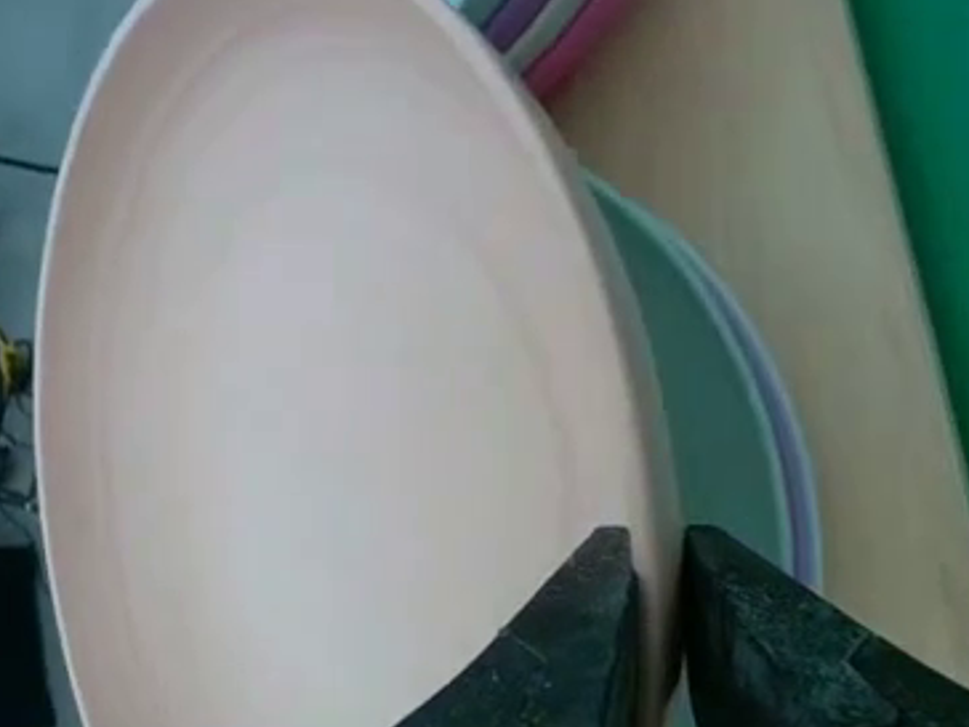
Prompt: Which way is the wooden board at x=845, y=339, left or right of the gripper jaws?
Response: Right, I think.

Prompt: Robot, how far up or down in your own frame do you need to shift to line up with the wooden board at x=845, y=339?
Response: About 0.9 centimetres up.

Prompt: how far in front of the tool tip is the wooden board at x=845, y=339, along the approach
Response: Roughly 8.9 centimetres.

